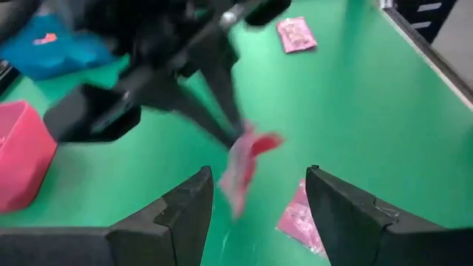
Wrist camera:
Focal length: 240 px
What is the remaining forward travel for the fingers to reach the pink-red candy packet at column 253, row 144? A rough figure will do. approx. 5 centimeters
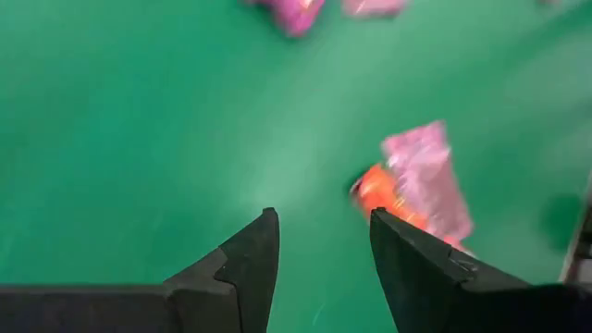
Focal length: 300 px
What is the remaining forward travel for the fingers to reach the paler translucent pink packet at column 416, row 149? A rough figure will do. approx. 17 centimeters
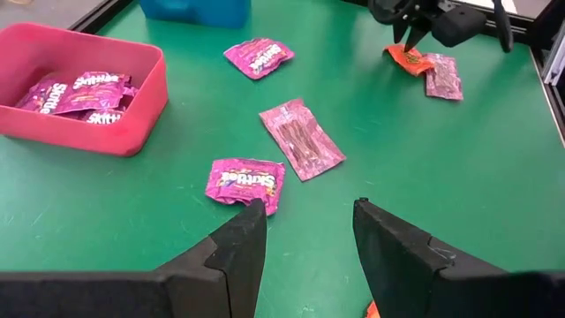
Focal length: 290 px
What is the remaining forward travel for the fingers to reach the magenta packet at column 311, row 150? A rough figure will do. approx. 24 centimeters
